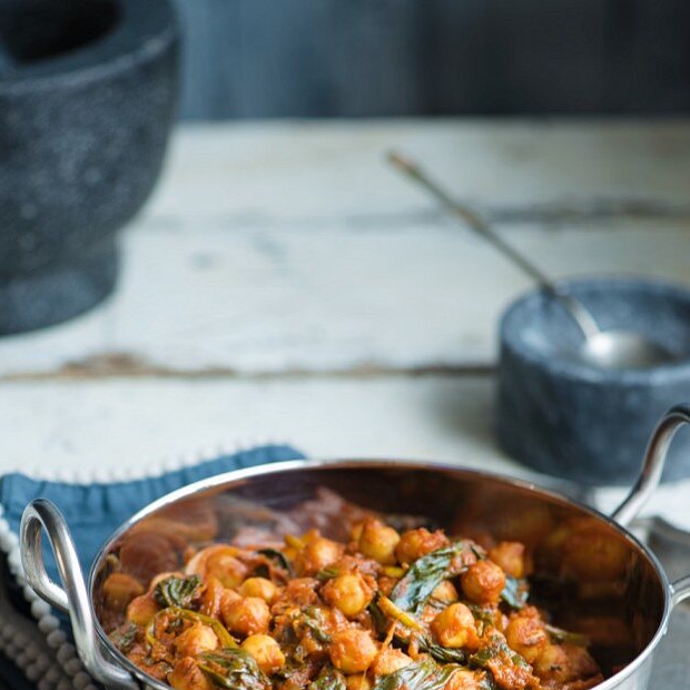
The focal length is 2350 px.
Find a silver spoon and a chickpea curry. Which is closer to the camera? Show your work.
Silver spoon: at (588, 325), depth ≈ 88.9 cm
Chickpea curry: at (350, 628), depth ≈ 64.0 cm
Depths: 64.0 < 88.9
Closer to the camera: chickpea curry
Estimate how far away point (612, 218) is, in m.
1.091
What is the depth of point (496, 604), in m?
0.675
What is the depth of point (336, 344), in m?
0.975
